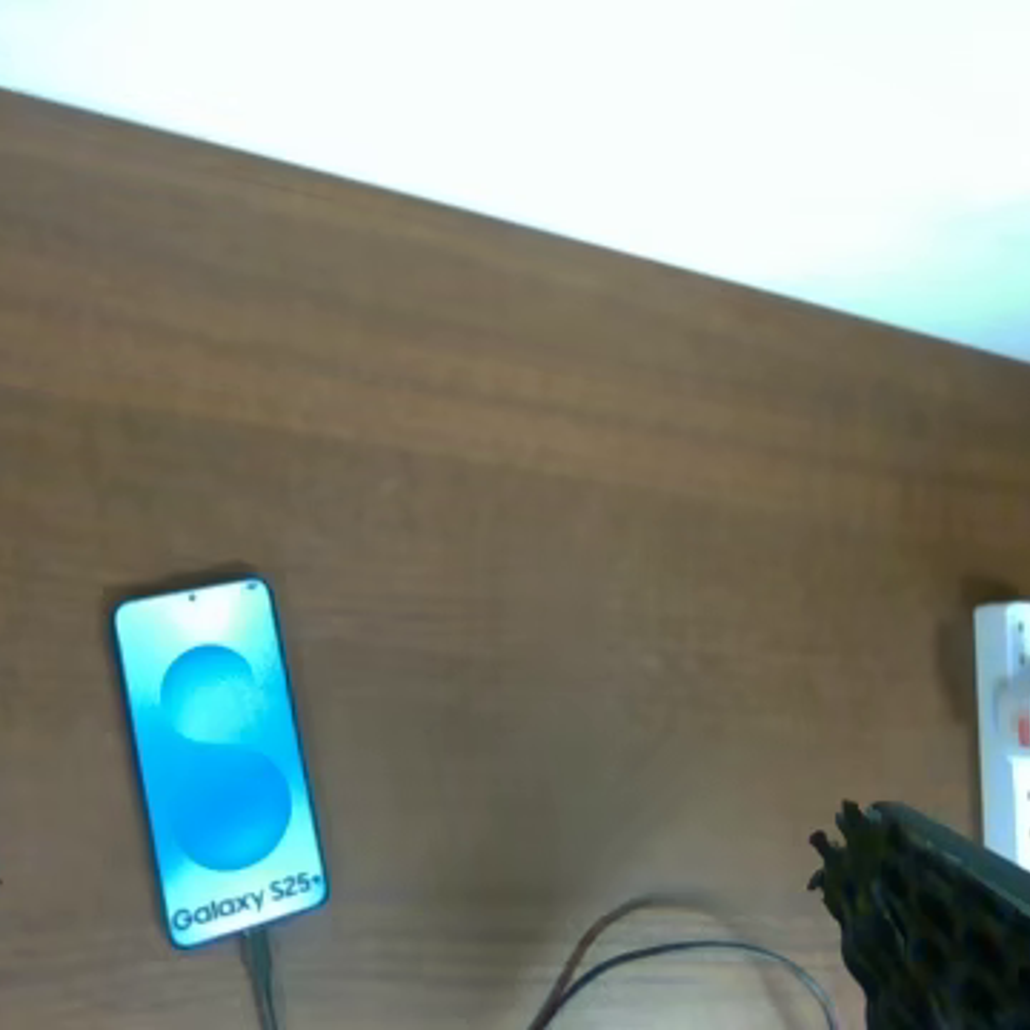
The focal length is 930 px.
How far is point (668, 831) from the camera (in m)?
0.521
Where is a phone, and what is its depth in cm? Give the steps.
Position in the image: (204, 676)
Endpoints: (187, 590), (251, 925)
Size in the image = √((251 - 187)² + (925 - 590)²) = 341 px
Actual size ≈ 15.5 cm
Distance = focal length × actual size / size in the image = 930 × 15.5 / 341 = 42.3 cm
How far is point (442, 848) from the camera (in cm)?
47.0
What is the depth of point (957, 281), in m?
0.596
